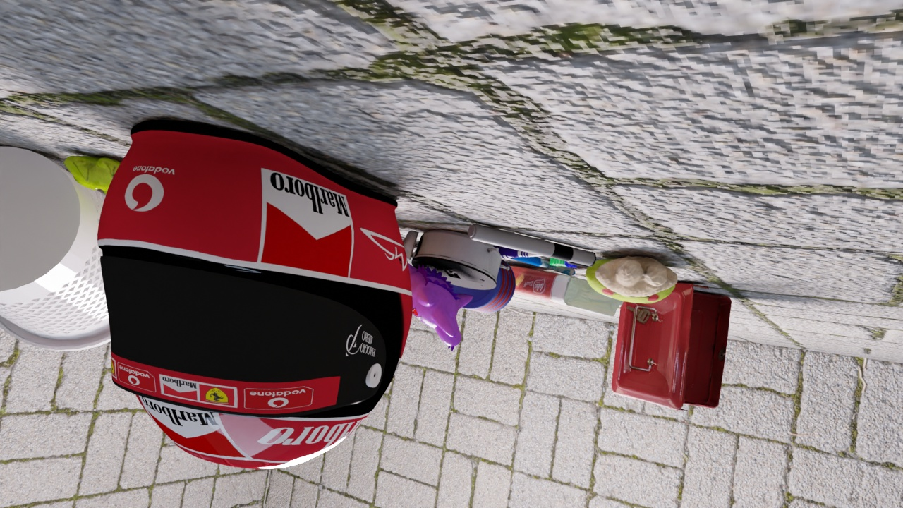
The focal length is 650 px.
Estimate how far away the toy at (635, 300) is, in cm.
64.8
